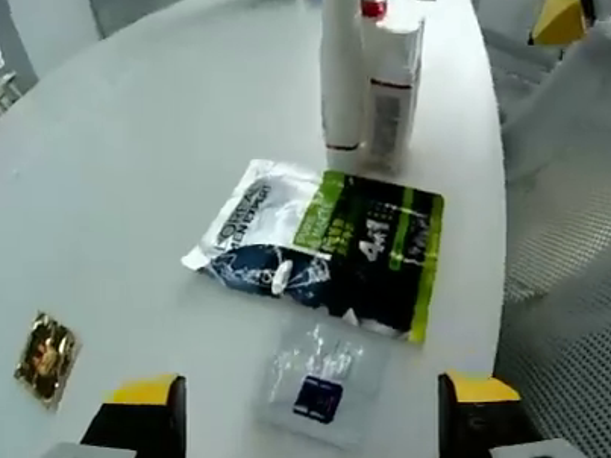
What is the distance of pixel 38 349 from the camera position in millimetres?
172

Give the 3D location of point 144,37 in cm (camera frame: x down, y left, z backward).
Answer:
(-51.8, 42.7, -66.9)

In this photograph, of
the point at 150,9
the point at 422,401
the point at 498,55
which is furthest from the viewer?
the point at 150,9

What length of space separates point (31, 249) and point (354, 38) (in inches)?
13.35

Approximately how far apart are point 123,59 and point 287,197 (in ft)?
2.030

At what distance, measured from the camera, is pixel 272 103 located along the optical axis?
337 mm

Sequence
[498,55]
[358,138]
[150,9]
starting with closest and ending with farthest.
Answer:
[358,138] < [498,55] < [150,9]

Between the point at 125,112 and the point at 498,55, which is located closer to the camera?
the point at 125,112

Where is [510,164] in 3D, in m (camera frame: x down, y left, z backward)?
(-0.068, -0.209, -0.276)

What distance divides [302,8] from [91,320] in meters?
0.769

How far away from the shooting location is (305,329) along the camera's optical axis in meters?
0.179

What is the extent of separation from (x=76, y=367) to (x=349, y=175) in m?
0.249

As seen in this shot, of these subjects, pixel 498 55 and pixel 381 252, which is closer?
pixel 381 252

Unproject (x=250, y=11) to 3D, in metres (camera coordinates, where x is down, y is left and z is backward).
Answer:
(-0.555, 0.137, -0.673)

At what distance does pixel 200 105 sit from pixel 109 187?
14.8 cm

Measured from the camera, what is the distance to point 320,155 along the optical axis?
0.272 metres

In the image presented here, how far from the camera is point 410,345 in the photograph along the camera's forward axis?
0.552 feet

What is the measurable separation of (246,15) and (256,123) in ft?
1.734

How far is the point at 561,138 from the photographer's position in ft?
0.722

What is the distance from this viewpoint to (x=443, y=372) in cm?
15.6

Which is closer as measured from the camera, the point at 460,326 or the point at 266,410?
the point at 266,410

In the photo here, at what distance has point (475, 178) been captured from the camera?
9.73 inches

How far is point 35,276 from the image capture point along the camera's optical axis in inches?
8.46
